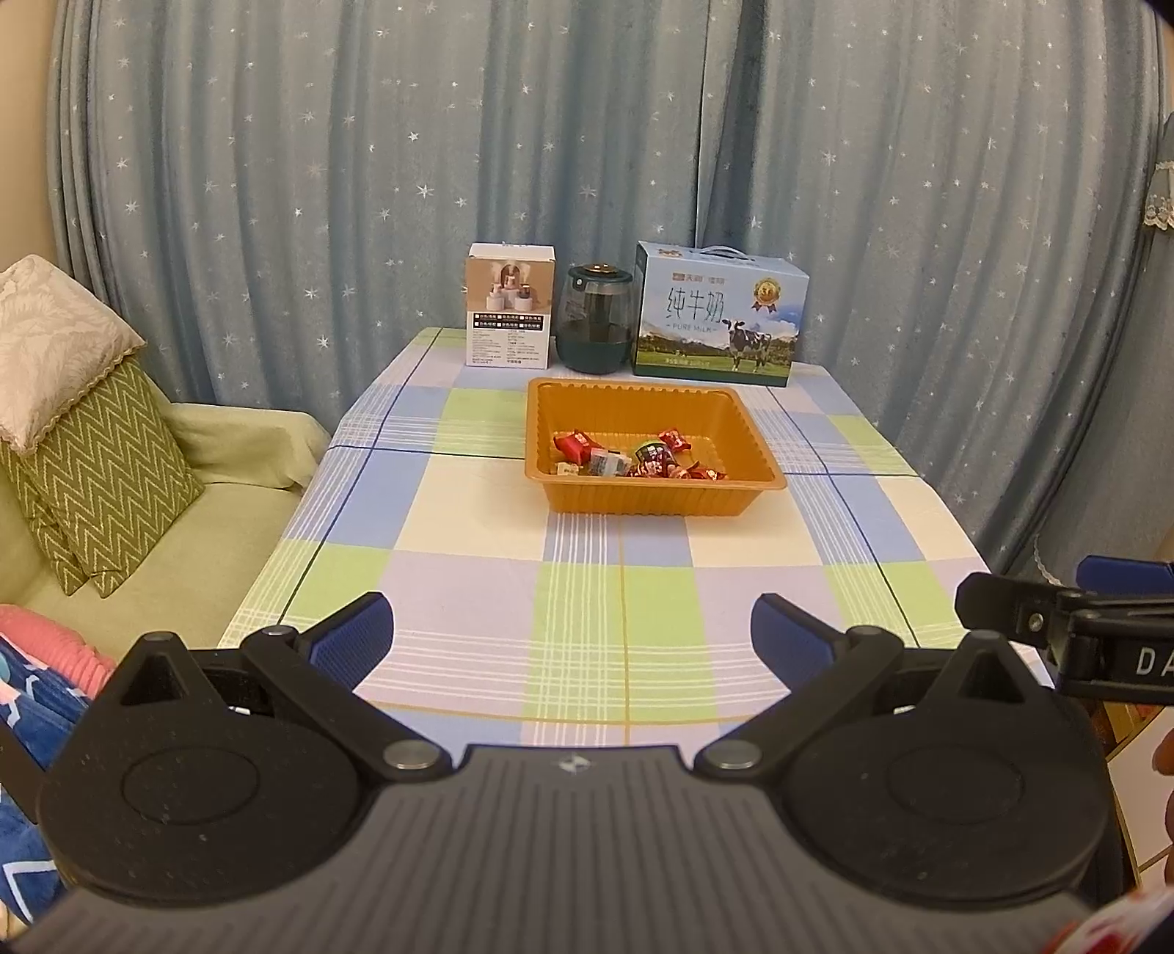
Estimate the distance between the camera and the jar. [inches] Round it.
33
Not the length, the width: how wide is the orange tray in inches? Round it.
11
whats closer to the camera the orange tray or the checked table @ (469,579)
checked table
How far from the checked table is the orange tray @ (652,500) in inches? Round it.
8
